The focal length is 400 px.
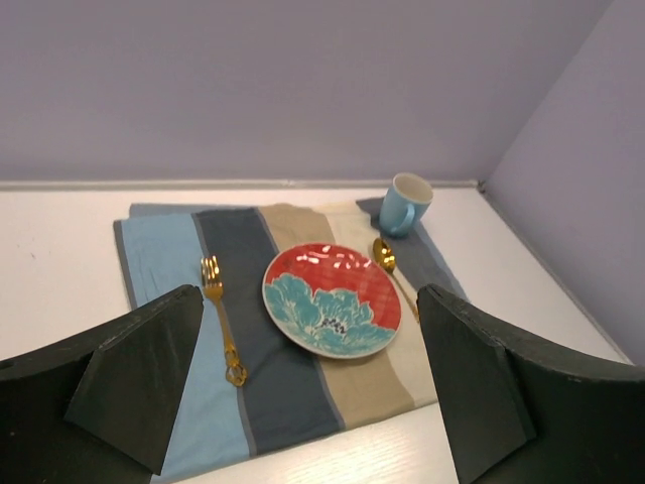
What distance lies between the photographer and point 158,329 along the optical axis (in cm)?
11.3

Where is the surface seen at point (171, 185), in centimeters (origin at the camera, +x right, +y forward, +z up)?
(-27.6, 70.7, 11.3)

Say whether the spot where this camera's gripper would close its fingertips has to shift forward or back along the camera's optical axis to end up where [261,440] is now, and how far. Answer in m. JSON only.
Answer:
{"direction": "forward", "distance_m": 0.296}

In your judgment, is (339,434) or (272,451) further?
(339,434)

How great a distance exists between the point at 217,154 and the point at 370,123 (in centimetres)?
30.0

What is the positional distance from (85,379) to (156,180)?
0.691 meters

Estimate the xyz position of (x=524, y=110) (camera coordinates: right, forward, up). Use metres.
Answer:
(0.449, 0.880, 0.309)

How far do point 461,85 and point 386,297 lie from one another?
1.502 feet

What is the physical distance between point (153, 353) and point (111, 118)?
612 millimetres

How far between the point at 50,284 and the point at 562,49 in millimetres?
987

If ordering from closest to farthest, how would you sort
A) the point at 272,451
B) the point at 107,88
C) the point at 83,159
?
the point at 272,451 → the point at 107,88 → the point at 83,159

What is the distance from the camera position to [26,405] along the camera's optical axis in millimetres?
64

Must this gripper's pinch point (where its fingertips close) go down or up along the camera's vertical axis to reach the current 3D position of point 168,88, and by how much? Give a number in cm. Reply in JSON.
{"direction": "up", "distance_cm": 26.0}

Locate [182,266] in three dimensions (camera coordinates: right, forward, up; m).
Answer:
(-0.209, 0.576, -0.028)

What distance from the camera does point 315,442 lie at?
465 mm

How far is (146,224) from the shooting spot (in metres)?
0.618

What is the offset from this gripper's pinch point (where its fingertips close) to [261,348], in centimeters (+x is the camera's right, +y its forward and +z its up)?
(-7.8, 36.9, -11.6)

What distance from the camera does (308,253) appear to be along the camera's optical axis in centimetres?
65.0

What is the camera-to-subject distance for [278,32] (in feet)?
1.925

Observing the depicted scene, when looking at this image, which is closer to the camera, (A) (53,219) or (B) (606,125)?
(A) (53,219)

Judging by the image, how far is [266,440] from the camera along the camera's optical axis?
447 millimetres

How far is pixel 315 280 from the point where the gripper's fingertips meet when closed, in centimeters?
47.7

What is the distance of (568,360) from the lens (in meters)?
0.076

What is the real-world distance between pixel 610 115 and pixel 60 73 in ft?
3.078

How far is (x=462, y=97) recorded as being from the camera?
0.795 metres

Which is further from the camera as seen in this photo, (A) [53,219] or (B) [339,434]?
(A) [53,219]

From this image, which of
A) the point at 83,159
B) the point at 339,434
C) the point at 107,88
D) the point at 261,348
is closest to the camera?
the point at 339,434
